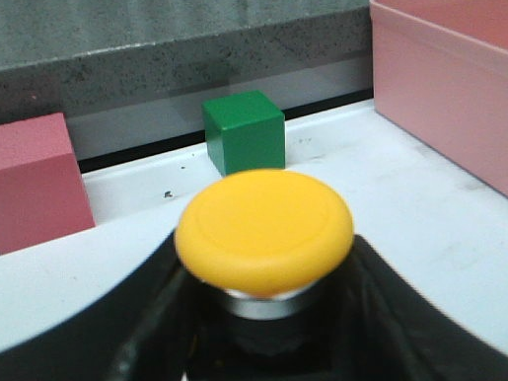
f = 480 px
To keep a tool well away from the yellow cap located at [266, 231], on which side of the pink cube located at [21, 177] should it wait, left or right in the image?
Left.
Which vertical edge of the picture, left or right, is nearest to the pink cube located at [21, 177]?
Left.
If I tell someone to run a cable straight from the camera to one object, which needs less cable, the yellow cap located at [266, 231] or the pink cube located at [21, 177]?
The yellow cap.
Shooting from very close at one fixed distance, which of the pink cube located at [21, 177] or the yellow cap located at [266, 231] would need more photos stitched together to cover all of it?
The pink cube.
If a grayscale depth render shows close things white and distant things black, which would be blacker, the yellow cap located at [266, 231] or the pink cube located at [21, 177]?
The pink cube.
